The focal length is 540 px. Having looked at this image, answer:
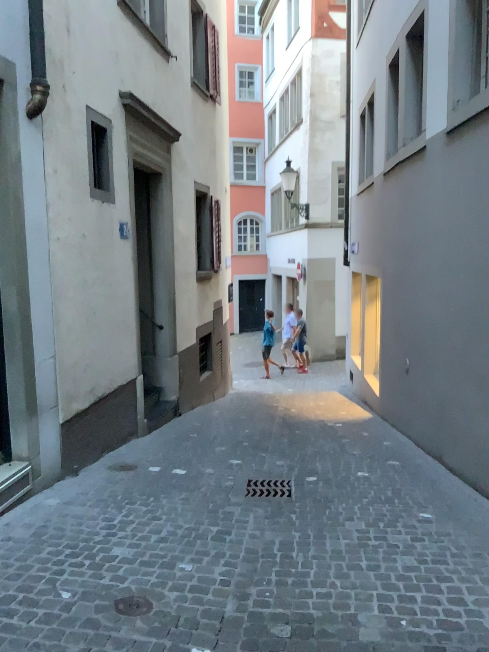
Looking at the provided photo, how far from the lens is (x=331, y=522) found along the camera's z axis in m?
3.51

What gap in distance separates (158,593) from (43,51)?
347 centimetres

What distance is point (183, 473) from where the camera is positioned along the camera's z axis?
447 centimetres

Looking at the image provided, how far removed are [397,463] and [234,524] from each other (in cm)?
198

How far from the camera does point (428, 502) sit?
390cm

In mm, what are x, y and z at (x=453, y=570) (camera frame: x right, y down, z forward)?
(1094, 1312, 2832)

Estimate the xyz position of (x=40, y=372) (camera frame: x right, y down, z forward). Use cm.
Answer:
(-142, 37, 381)

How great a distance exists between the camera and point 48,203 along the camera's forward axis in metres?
3.97

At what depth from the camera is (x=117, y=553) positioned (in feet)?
9.83

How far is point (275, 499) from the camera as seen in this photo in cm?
396

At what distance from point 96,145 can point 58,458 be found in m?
2.78

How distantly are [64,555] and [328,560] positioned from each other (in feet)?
4.72

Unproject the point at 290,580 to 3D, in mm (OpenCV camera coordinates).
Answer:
(237, 1321, 2742)

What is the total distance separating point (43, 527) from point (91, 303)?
7.02ft

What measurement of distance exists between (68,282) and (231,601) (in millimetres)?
2765

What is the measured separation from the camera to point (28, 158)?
11.9ft

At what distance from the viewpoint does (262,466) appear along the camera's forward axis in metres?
4.78

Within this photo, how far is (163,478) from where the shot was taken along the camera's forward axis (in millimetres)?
4309
